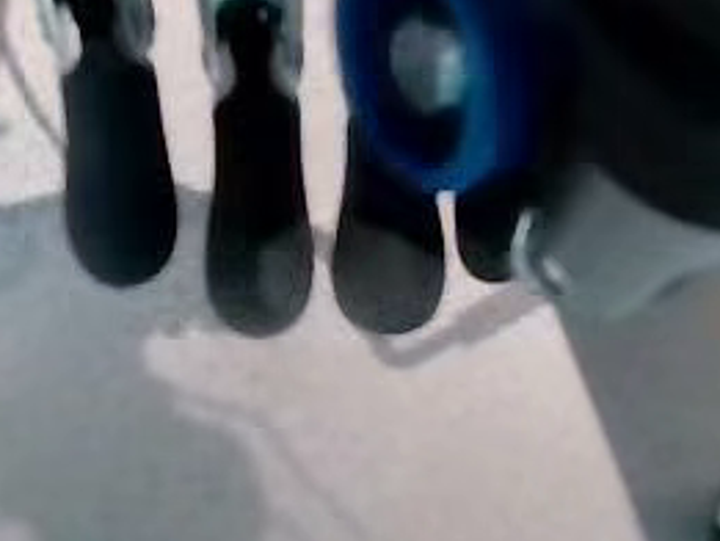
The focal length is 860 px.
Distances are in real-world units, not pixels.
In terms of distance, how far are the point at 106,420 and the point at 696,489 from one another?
0.434m

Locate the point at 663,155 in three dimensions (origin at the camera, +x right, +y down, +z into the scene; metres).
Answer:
(0.027, -0.010, 0.078)

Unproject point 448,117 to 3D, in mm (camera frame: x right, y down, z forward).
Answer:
(9, -16, 91)

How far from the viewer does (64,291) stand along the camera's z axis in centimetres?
45.2

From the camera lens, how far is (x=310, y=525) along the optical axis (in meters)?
0.497

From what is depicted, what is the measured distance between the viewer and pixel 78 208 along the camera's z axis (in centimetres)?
12.1

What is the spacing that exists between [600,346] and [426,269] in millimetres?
510

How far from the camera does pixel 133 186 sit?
0.395 feet

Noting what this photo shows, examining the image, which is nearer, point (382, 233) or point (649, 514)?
point (382, 233)

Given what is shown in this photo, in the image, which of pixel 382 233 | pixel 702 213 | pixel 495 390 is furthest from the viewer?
pixel 495 390

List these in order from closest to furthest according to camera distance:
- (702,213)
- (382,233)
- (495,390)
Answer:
(702,213) → (382,233) → (495,390)

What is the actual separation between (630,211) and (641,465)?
0.568 meters

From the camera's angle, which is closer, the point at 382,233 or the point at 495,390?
the point at 382,233

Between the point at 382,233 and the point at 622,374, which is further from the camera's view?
the point at 622,374

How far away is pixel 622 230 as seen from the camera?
0.090 meters

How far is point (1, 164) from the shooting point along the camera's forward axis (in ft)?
1.463

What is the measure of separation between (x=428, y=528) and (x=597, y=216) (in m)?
0.472

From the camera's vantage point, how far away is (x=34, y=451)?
0.440m

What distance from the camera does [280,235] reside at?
0.393ft

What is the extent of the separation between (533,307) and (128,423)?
0.274 metres

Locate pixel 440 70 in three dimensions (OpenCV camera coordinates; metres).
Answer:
(0.008, -0.021, 0.092)

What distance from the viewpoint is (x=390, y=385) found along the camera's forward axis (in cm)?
52.4

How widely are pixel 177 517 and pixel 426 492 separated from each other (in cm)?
15.8
